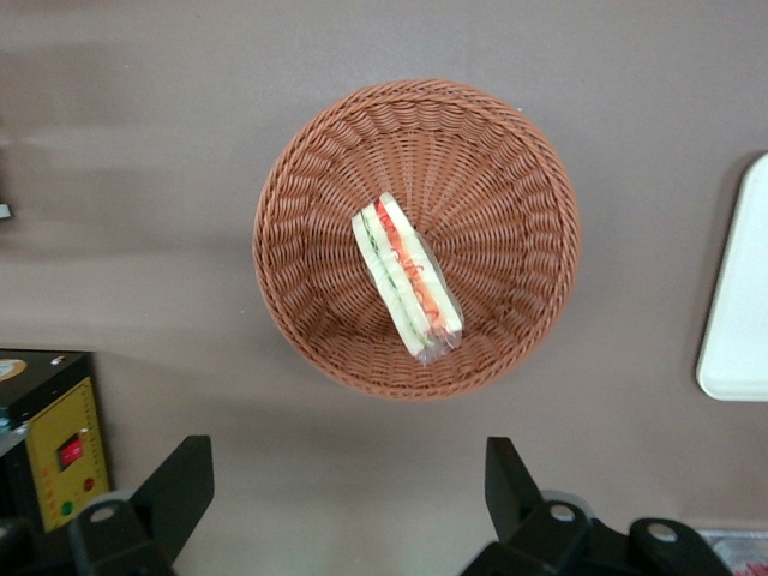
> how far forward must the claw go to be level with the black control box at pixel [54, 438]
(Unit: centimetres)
The black control box at pixel [54, 438]: 26.8 centimetres.
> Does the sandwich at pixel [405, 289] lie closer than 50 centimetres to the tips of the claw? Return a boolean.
true
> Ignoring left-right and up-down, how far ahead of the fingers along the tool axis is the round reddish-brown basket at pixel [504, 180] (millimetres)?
301 millimetres from the fingertips.
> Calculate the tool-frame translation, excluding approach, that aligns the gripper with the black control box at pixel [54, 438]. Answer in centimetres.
Move the gripper 30.9 centimetres to the left and 13.4 centimetres down.
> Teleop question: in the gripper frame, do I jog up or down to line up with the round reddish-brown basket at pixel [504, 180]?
Move up.
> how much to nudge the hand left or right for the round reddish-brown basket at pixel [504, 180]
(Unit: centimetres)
Roughly 12.6 centimetres to the right.
